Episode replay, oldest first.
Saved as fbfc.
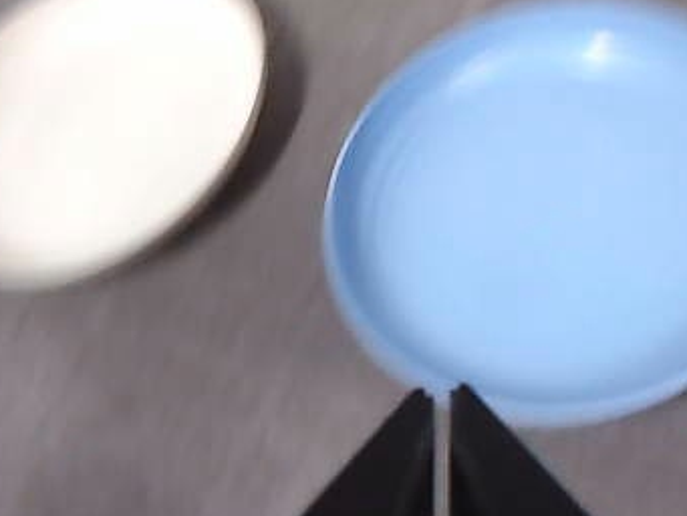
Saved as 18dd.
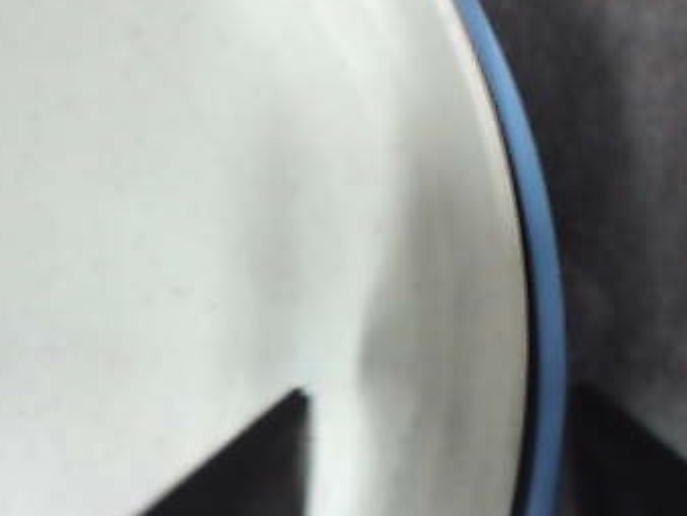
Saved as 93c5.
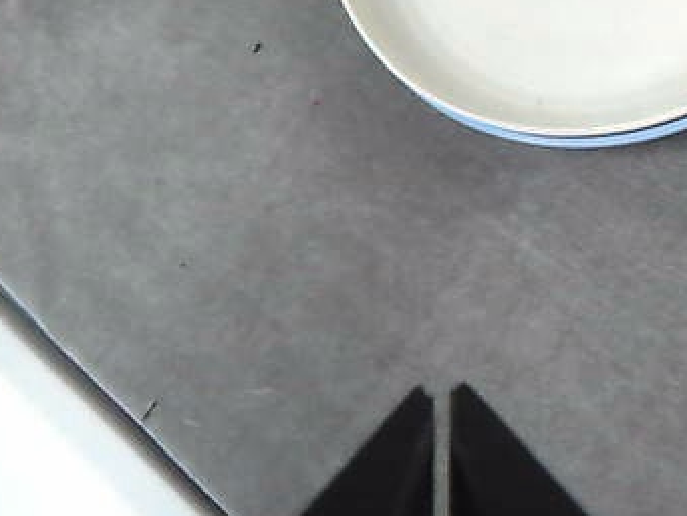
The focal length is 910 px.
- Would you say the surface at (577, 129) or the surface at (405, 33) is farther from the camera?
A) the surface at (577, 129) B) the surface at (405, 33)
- B)
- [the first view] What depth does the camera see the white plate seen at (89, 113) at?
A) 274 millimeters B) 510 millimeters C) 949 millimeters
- B)
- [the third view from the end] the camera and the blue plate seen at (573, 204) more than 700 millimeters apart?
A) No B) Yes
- A)
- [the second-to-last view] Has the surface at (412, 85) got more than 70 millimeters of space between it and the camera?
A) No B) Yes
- B)
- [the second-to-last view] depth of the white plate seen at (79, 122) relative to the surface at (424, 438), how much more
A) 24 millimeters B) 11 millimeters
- A)
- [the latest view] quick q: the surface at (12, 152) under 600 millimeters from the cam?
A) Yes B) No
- A)
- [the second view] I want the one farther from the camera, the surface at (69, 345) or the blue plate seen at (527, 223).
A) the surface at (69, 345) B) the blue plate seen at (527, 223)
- A)
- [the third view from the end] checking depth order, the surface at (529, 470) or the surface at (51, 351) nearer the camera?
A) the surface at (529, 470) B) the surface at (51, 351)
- A)
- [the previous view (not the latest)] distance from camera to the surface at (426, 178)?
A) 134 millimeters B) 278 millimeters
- A)
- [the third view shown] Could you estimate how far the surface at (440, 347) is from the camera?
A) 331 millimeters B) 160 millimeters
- A)
